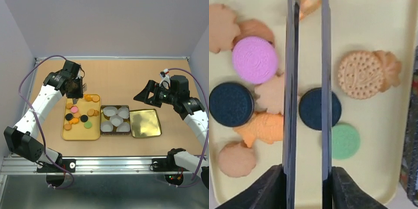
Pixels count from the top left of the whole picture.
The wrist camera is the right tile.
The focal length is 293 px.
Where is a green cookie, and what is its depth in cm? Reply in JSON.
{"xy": [343, 142], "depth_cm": 33.2}
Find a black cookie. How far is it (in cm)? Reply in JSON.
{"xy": [231, 102], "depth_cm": 29.1}
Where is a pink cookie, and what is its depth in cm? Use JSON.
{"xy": [255, 59], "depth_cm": 27.7}
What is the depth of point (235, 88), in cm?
28.7
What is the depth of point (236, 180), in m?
0.347
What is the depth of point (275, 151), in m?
0.336
